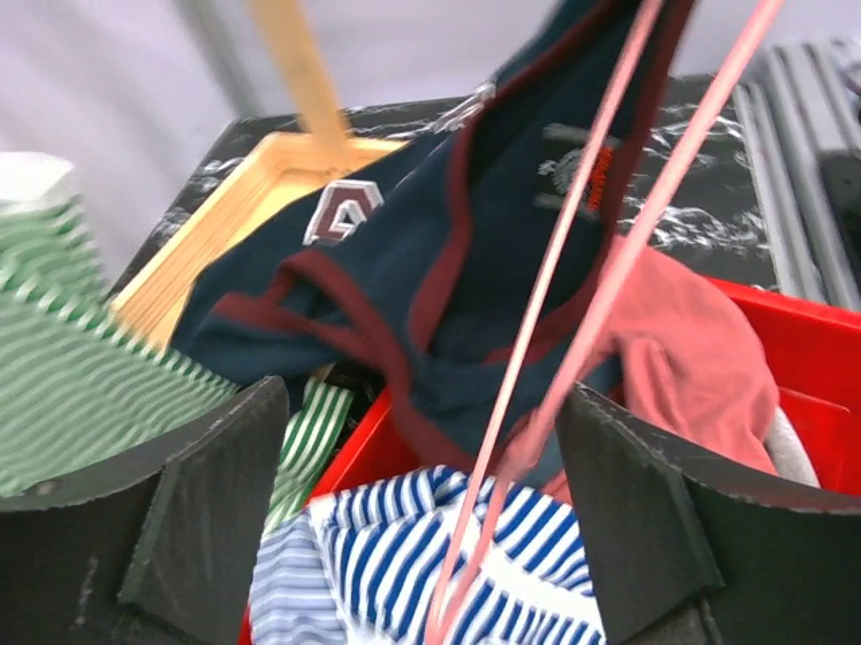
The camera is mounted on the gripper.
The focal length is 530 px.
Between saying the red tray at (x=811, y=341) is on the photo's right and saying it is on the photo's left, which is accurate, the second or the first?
the first

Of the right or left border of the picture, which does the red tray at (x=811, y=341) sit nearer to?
right

